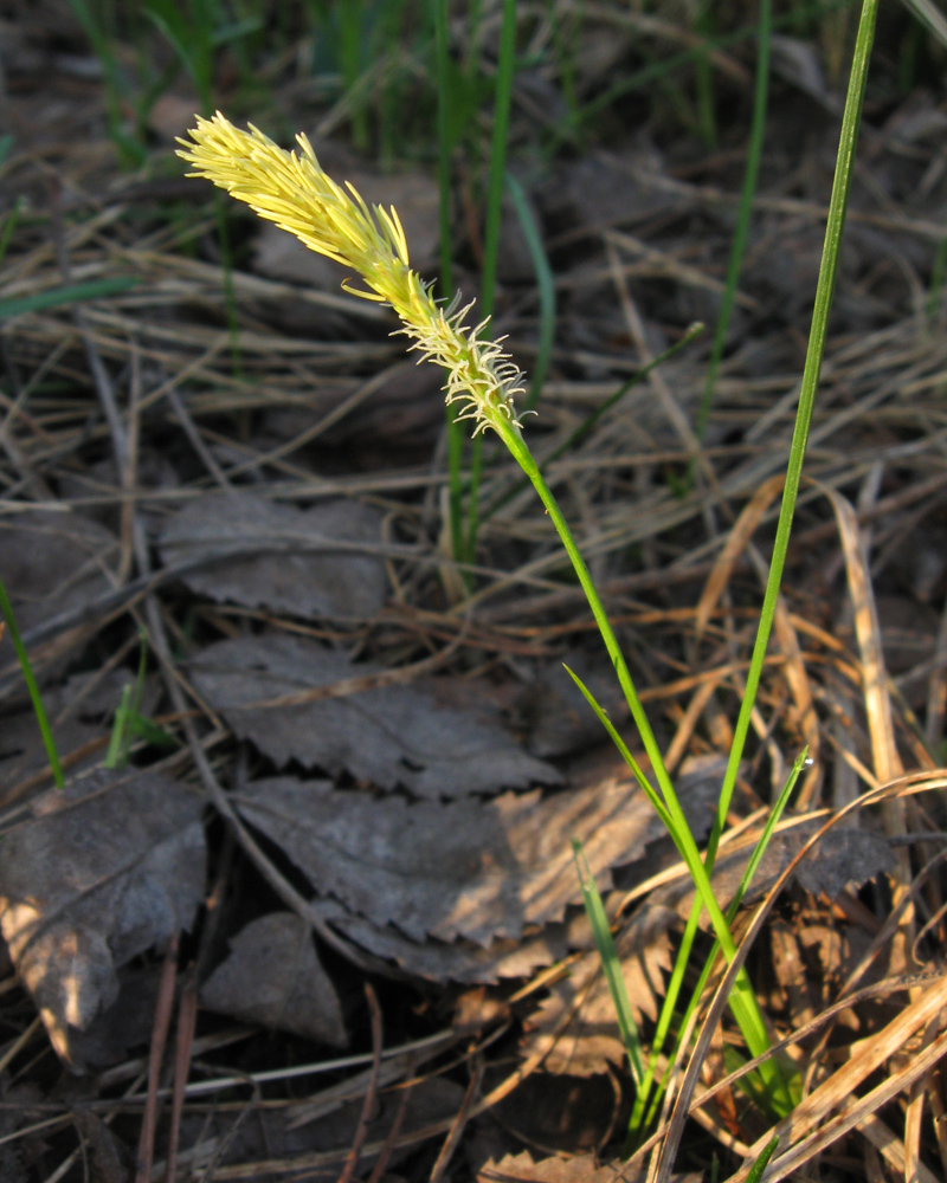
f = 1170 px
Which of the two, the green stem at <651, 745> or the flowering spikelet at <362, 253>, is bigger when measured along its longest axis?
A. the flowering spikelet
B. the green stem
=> B
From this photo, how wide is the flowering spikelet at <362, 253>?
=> 0.009 meters.
